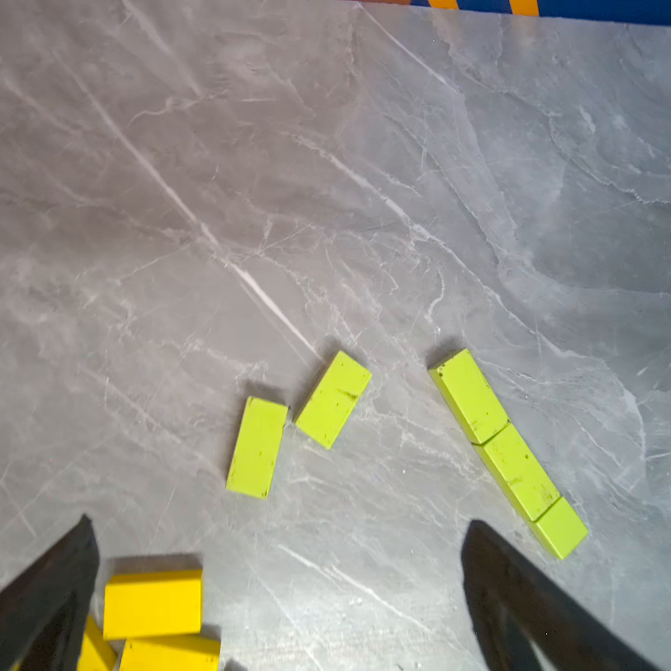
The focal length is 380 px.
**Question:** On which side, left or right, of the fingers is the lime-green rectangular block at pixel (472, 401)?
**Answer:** right

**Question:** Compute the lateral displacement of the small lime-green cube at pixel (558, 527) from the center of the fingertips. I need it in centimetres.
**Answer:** right: 19.7 cm

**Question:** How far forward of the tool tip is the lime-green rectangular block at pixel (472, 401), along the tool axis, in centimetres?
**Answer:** 16.2 cm

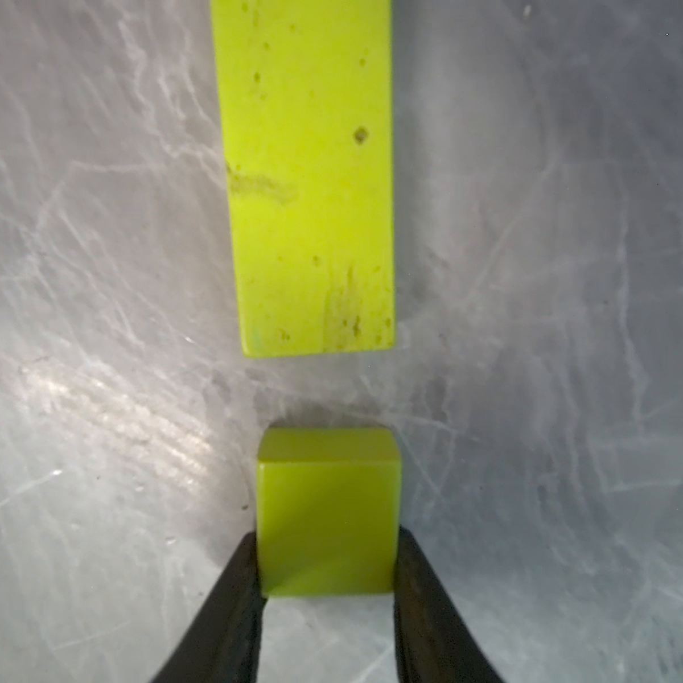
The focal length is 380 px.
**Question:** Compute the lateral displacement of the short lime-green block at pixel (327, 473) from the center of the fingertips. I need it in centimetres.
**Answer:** left: 0.1 cm

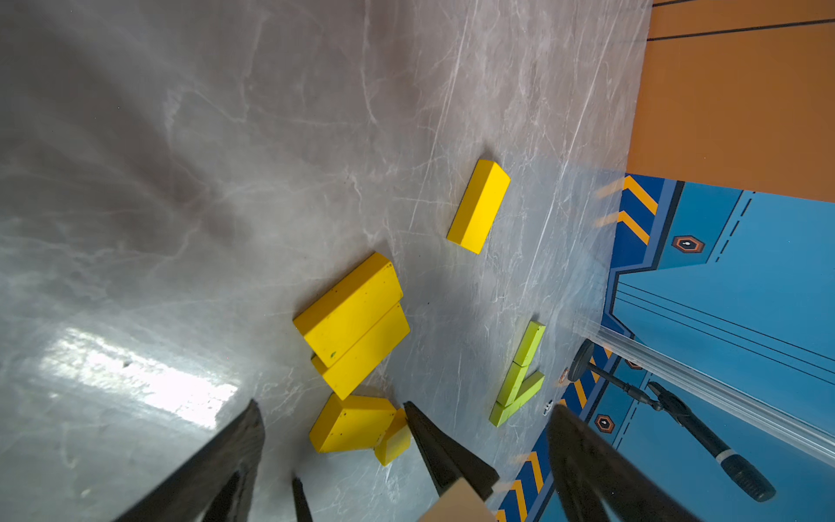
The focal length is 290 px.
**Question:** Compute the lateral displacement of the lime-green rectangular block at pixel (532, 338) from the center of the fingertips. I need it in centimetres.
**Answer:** right: 17.3 cm

